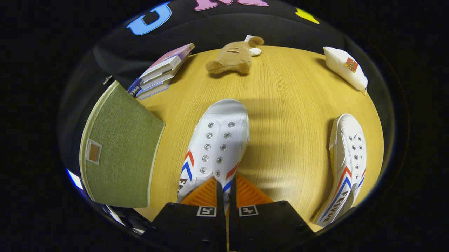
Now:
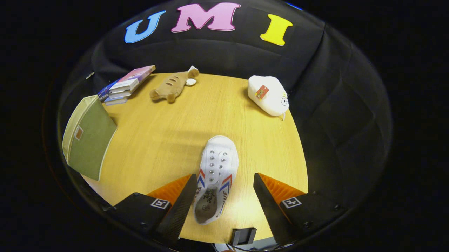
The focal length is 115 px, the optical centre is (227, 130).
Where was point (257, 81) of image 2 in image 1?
[336, 52]
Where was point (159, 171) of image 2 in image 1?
[269, 183]
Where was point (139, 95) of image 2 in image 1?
[184, 76]
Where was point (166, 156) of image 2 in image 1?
[277, 156]
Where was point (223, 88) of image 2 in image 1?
[296, 57]
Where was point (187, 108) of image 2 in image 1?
[273, 79]
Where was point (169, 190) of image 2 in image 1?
on the gripper
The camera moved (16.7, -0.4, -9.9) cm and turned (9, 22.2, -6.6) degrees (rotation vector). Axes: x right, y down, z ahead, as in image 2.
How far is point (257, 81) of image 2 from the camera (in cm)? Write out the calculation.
Match in image 1: (336, 52)
Lens distortion: too large to triangulate
Depth by eye ≈ 36.9 cm
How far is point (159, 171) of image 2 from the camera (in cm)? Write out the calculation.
Match in image 1: (269, 183)
Lens distortion: too large to triangulate
Depth by eye ≈ 23.7 cm
